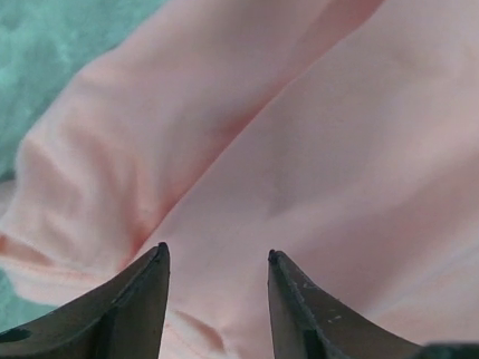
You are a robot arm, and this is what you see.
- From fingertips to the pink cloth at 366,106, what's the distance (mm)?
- Around 75 millimetres
